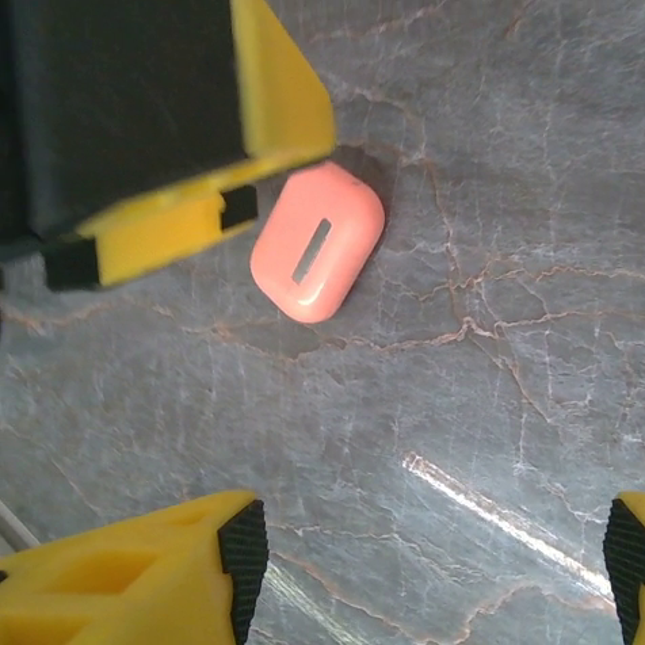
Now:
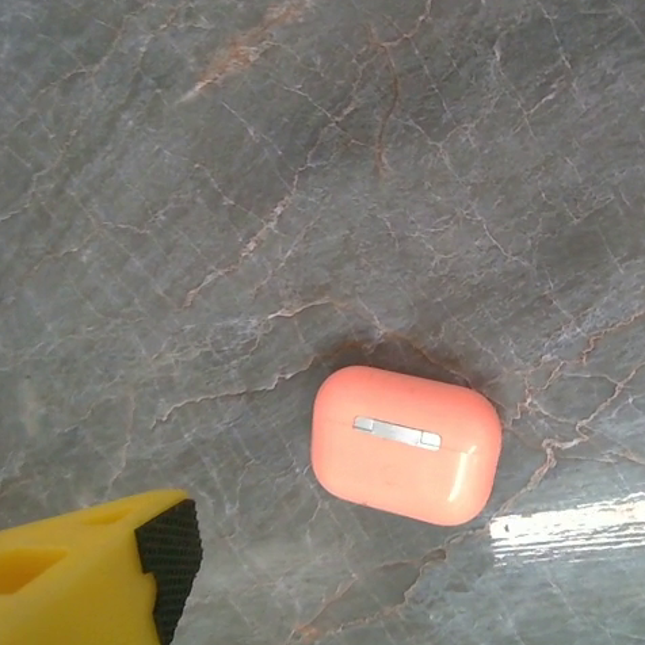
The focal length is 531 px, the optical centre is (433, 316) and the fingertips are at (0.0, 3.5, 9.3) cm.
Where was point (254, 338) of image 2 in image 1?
[336, 98]
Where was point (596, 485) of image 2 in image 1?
[476, 375]
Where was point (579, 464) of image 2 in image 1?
[477, 351]
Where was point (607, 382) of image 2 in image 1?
[541, 307]
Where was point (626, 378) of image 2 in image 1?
[556, 314]
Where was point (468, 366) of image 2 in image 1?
[458, 224]
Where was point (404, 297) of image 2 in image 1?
[454, 141]
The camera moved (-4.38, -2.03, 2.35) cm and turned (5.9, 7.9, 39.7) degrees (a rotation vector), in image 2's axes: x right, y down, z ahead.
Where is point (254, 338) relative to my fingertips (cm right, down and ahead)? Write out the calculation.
Same point in image 1: (336, 98)
Lens distortion: small
Corrected for the turn = (336, 98) rotated by (-5.9, -7.9, -39.7) degrees = (164, 284)
Parallax in x = 164 - 254 = -90 px
Pixels from centre = 164 - 433 = -269 px
Depth = (focal length × move right - pixels from centre × move ahead) / parallax = (531 × (-4.38) - (-269) × 2.35) / (-90) = (-2325.78 - (-632.15)) / (-90) = -1693.63 / (-90) = 18.8 cm
Right of the camera = (x - centre x) × depth / focal length = (254 - 433) × 18.8 / 531 = -6.3 cm
Down from the camera = (y - centre y) × depth / focal length = (338 - 316) × 18.8 / 531 = 0.8 cm
Offset = (right, down, depth) - fingertips = (-6.3, 0.8, 18.8) - (0.0, 3.5, 9.3) = (-6.3, -2.7, 9.5) cm
Would closing now pinch that exact spot? no
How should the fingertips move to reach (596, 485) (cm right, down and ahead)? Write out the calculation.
Same point in image 1: (476, 375)
Lens distortion: small
Corrected for the turn = (476, 375) rotated by (-5.9, -7.9, -39.7) degrees = (455, 409)
Parallax in x = 455 - 596 = -141 px
Pixels from centre = 455 - 433 = 22 px
Depth = (focal length × move right - pixels from centre × move ahead) / parallax = (531 × (-4.38) - 22 × 2.35) / (-141) = (-2325.78 - 51.7) / (-141) = -2377.48 / (-141) = 16.9 cm
Right of the camera = (x - centre x) × depth / focal length = (596 - 433) × 16.9 / 531 = 5.2 cm
Down from the camera = (y - centre y) × depth / focal length = (485 - 316) × 16.9 / 531 = 5.4 cm
Offset = (right, down, depth) - fingertips = (5.2, 5.4, 16.9) - (0.0, 3.5, 9.3) = (5.2, 1.9, 7.6) cm
Would closing now pinch that exact spot? no
